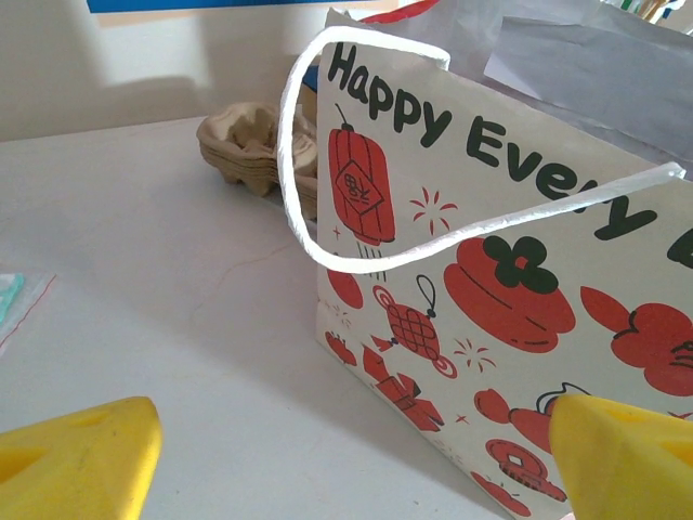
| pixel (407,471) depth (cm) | 30.0 |
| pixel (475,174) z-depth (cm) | 15.7 |
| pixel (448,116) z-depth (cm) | 15.1 |
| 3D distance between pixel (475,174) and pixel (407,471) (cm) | 23.1 |
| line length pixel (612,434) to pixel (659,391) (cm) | 10.5 |
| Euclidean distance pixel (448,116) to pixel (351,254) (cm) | 11.1 |
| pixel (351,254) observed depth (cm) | 24.5 |
